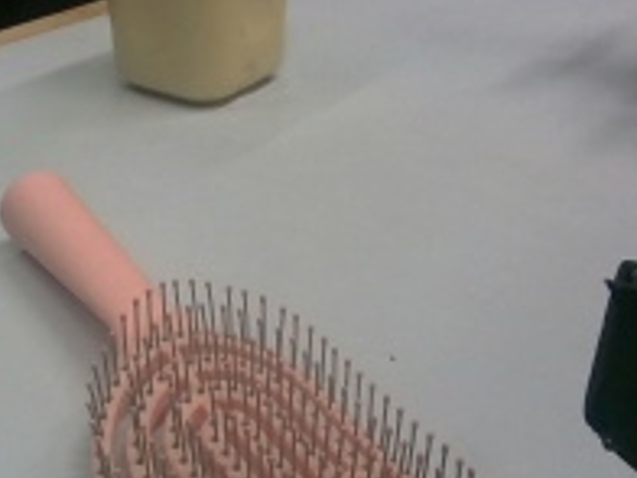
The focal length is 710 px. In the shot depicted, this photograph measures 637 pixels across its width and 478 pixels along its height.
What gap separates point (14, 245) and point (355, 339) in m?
0.141

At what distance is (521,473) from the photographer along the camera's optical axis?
199 millimetres

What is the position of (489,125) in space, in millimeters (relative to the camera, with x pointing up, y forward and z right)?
(59, 391, 85)

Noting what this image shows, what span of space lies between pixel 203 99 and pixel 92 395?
225 mm

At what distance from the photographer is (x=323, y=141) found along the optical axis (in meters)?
0.366

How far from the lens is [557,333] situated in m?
0.250

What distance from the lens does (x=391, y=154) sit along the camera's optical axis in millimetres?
357

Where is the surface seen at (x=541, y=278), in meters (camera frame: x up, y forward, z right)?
(-0.014, 0.276, 0.078)

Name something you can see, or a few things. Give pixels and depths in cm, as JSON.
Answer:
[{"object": "hairbrush", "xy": [268, 453], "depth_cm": 18.0}]

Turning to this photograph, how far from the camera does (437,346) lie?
24.0 centimetres

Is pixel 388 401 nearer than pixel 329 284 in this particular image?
Yes

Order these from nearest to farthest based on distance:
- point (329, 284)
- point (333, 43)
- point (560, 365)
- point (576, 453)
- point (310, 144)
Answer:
point (576, 453), point (560, 365), point (329, 284), point (310, 144), point (333, 43)

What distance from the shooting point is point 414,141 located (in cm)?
37.2

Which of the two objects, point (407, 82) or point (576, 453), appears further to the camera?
point (407, 82)

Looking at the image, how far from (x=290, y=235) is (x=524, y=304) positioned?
0.089 m

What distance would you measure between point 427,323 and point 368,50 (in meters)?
0.285

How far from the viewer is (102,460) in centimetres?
17.4

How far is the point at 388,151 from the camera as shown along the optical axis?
362 mm
